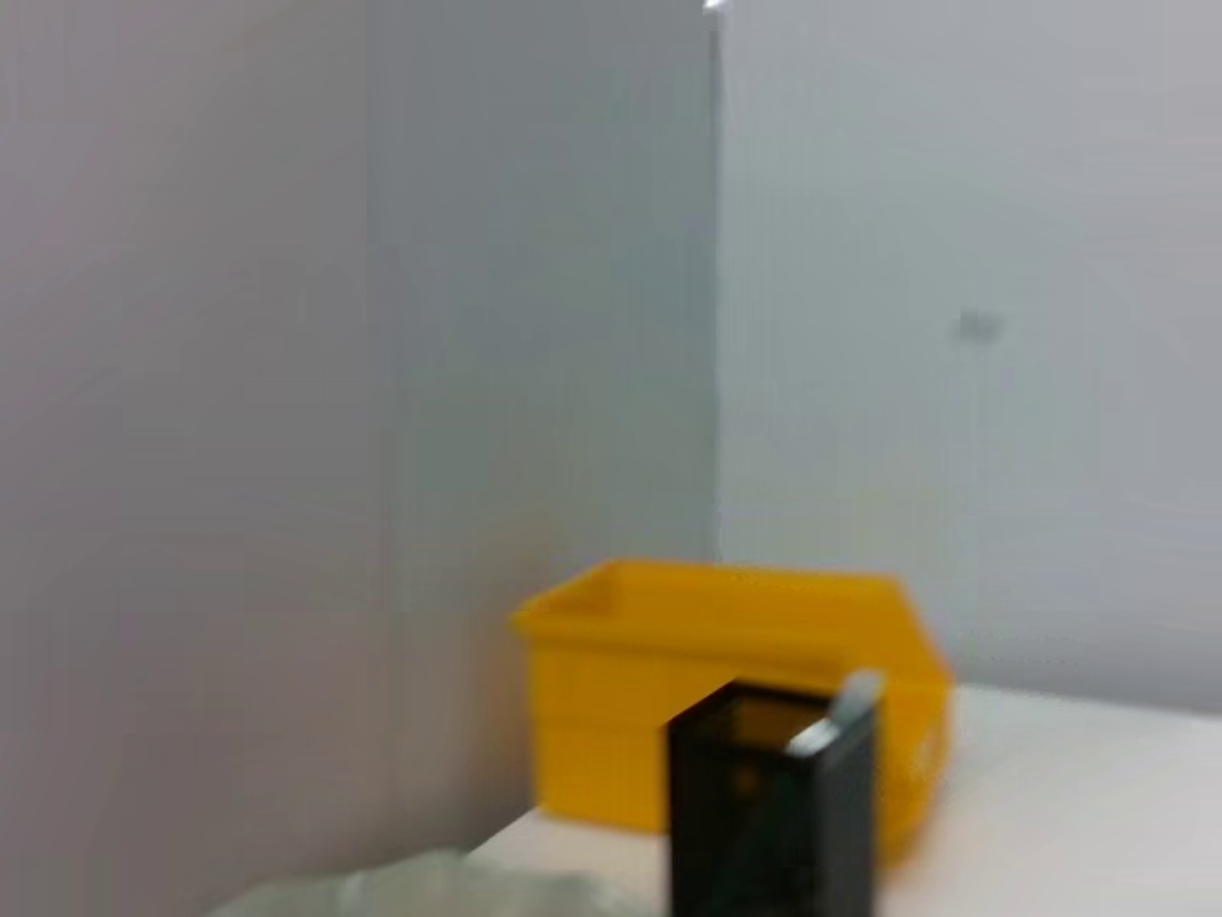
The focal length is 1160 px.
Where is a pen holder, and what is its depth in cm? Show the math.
Pixel: (764, 812)
Endpoints: (669, 794), (875, 794)
Span in pixels = 875 - 669 = 206 px
Actual span ≈ 8.8 cm
Depth = focal length · actual span / span in pixels = 1160 · 8.8 / 206 = 49.6 cm
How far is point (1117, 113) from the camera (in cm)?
80.9
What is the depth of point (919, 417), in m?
0.89
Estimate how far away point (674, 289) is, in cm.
87.0
